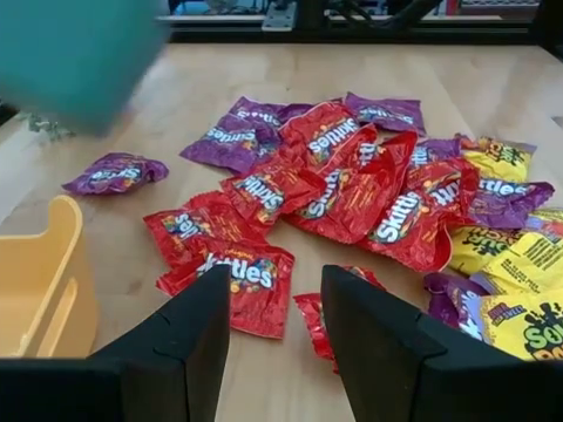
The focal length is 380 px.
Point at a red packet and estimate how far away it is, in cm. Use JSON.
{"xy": [280, 188], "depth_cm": 30.3}
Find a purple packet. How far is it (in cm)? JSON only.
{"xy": [121, 171], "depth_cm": 33.5}
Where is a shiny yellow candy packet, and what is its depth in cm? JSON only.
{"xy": [556, 324], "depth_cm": 19.8}
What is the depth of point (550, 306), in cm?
20.4
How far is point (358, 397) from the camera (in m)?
0.08
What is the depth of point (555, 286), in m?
0.22
